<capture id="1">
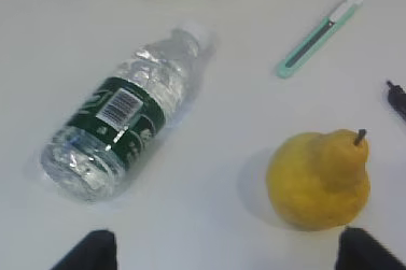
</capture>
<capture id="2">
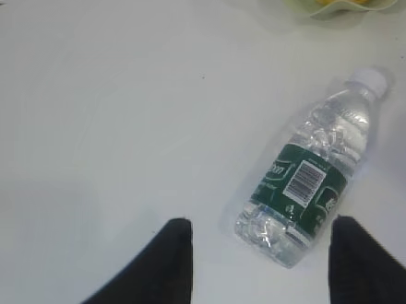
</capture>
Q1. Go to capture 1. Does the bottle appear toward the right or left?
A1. left

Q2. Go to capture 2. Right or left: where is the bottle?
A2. right

